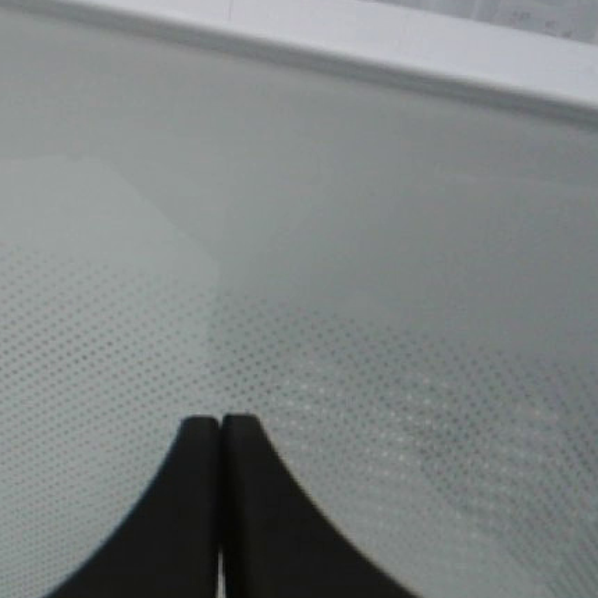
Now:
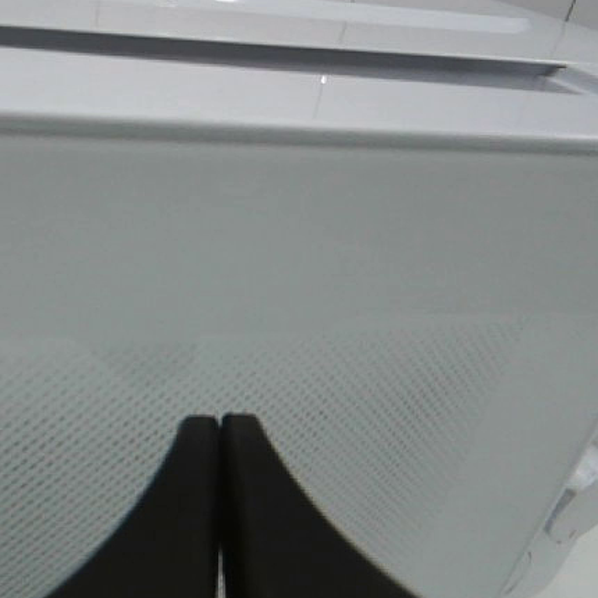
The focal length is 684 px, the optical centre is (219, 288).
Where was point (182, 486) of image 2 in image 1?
on the gripper
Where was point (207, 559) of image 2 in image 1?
on the gripper
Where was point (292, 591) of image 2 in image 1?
on the gripper
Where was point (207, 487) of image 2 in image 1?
on the gripper
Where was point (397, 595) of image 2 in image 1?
on the gripper
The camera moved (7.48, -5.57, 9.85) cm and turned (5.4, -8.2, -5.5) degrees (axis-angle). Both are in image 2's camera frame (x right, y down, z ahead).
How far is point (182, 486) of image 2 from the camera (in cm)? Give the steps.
Same point in image 1: it moves with the camera, so can't triangulate
Depth by eye ≈ 9.2 cm
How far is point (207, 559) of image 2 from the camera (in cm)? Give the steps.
Same point in image 1: it moves with the camera, so can't triangulate
Depth by eye ≈ 7.7 cm
